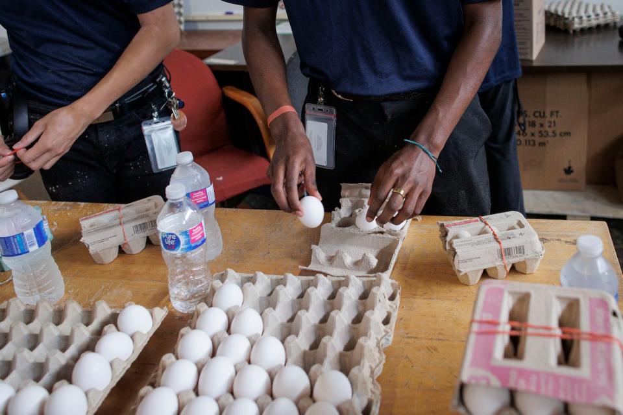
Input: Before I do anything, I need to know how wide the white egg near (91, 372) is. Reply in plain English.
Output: 0.048 metres, roughly.
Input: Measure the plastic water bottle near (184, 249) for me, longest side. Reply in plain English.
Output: About 0.189 metres.
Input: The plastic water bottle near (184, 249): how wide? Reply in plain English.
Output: 0.063 metres
